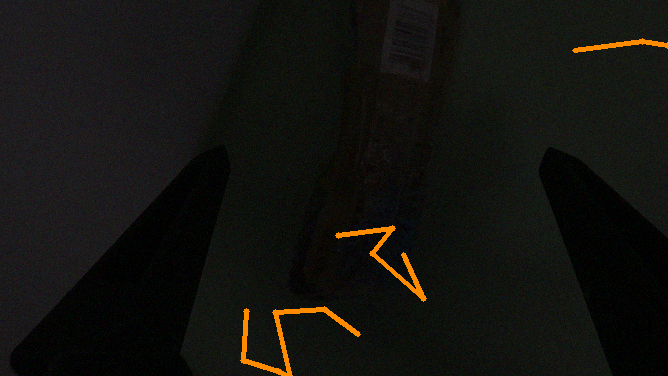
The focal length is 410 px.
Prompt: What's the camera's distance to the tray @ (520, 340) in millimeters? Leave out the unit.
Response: 158

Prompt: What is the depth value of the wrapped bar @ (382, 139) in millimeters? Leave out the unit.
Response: 124

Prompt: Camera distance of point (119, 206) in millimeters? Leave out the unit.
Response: 179

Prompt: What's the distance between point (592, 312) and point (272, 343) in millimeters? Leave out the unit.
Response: 124

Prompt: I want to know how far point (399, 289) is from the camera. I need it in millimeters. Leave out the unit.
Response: 163

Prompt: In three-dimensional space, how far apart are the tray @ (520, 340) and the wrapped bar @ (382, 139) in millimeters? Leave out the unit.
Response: 101

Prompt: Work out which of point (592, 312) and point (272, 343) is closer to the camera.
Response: point (592, 312)

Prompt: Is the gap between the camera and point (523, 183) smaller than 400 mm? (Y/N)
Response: Y

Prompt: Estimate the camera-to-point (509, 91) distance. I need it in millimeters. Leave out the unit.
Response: 152

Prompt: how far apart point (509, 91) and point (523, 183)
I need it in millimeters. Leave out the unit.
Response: 36

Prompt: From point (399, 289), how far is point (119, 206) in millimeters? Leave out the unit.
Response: 125

